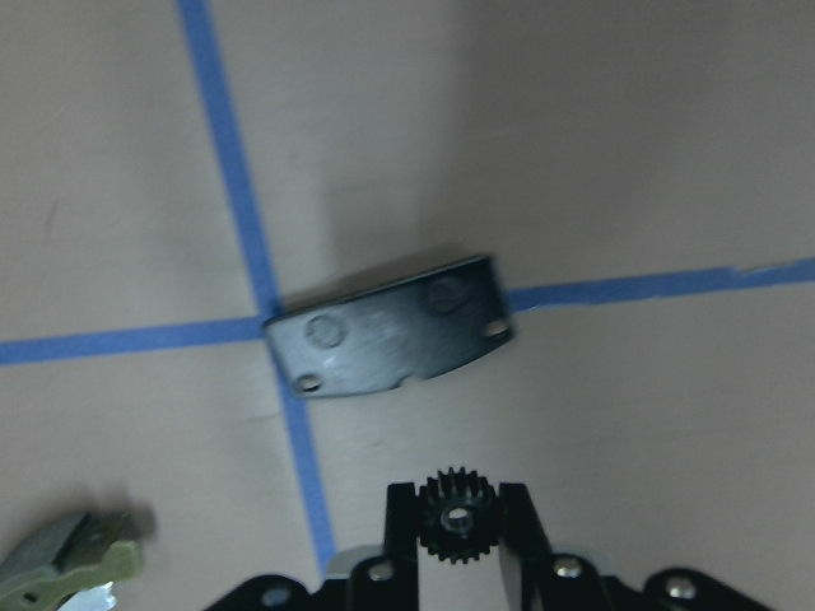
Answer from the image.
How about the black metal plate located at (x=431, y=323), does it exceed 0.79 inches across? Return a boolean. true
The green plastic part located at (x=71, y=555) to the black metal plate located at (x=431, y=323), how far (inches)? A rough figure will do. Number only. 7
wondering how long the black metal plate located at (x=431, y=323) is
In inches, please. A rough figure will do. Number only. 3
